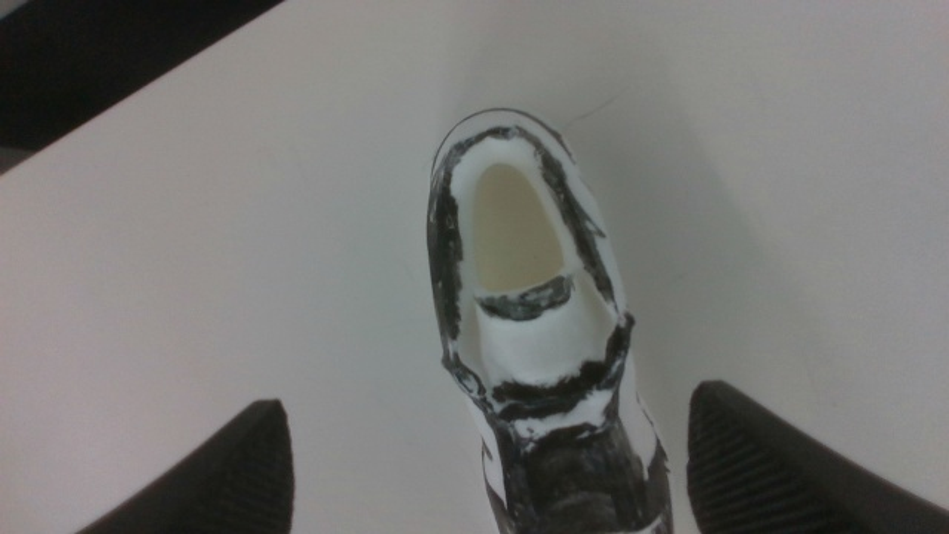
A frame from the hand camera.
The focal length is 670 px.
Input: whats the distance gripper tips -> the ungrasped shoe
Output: About 35 mm.
